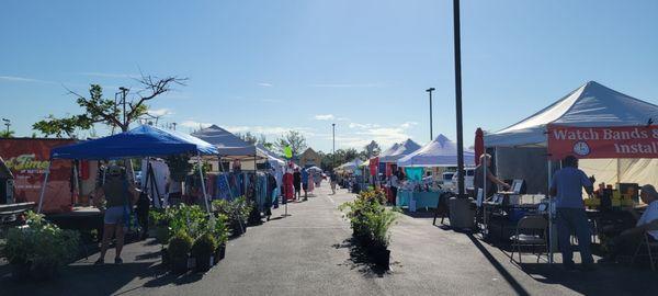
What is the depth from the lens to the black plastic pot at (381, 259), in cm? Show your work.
Edge pixels: (381, 248), (381, 270)
Actual size across the line of sight ≈ 34.6 cm
Apparent size = 270 - 248 = 22 px
Focal length ≈ 550 px
Distance from the camera = focal length * actual size / apparent size = 550 * 34.6 / 22 = 865.0 cm
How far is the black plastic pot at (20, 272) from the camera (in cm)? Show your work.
Edge pixels: (11, 270), (30, 270)
Actual size across the line of sight ≈ 28.6 cm
Apparent size = 30 - 11 = 19 px
Distance from the camera = focal length * actual size / apparent size = 550 * 28.6 / 19 = 827.9 cm
